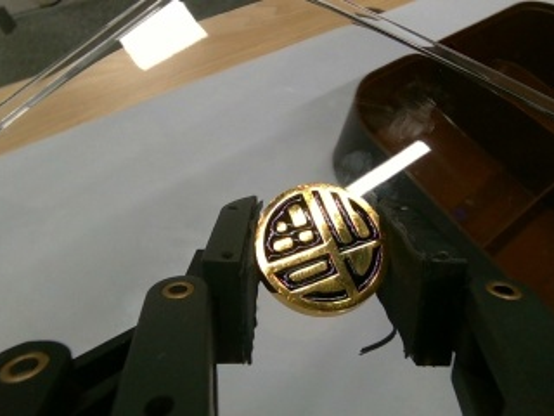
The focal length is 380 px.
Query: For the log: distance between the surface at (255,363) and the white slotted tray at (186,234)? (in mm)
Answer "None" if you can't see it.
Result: None
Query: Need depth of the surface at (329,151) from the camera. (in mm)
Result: 293
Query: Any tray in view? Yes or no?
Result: yes
